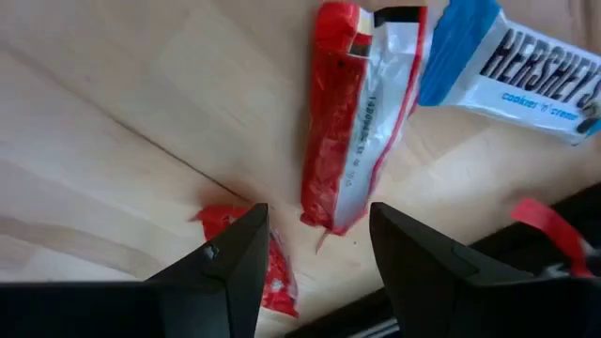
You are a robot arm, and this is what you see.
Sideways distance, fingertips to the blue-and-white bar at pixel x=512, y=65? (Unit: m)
0.056 m to the right to line up with the blue-and-white bar at pixel x=512, y=65.
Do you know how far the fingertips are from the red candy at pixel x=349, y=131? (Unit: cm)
The fingertips are 3.3 cm from the red candy at pixel x=349, y=131.
